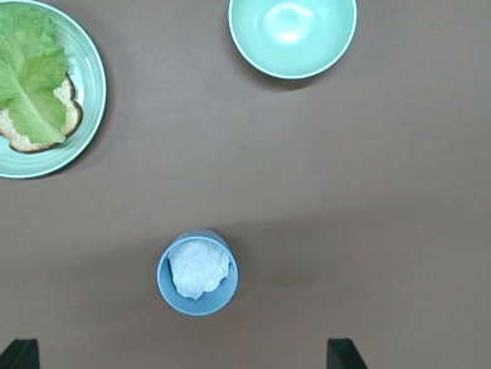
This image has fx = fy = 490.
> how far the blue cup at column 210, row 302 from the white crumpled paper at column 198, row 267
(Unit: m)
The straight-line distance between the blue cup at column 210, row 302 and the white crumpled paper at column 198, row 267 is 0.043 m.
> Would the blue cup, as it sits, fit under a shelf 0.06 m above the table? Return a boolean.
false
